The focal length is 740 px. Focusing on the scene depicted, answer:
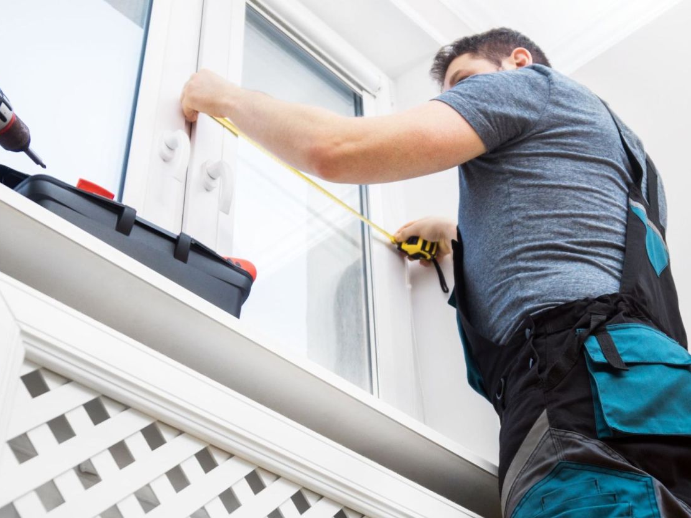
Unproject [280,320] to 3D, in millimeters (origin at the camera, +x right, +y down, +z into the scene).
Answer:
(-134, 127, 1512)

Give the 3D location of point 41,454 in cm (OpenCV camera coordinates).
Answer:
(-28, 18, 66)

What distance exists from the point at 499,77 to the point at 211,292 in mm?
528

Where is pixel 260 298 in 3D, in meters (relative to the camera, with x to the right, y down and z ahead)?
(-0.17, 0.08, 1.49)

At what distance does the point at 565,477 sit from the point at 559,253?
32 cm

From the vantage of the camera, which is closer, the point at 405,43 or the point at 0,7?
the point at 0,7

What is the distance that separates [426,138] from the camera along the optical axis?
3.30 feet

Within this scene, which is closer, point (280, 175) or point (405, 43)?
point (280, 175)

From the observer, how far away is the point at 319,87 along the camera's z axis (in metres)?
2.08

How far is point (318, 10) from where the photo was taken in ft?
6.92

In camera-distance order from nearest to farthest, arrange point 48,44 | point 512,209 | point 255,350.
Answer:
point 255,350 → point 512,209 → point 48,44

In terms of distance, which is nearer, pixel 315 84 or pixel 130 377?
pixel 130 377

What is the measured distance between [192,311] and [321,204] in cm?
99

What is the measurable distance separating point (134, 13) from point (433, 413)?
1098mm

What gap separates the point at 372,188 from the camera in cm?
199

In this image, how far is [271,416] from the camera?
0.88 m

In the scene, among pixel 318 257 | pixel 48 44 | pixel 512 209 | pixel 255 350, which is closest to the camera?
pixel 255 350

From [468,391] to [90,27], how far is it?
1098 mm

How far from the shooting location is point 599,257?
3.45 ft

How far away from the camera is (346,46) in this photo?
2.17 meters

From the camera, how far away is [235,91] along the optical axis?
1.22 m

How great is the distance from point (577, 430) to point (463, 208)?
17.2 inches

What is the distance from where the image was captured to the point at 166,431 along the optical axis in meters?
0.80
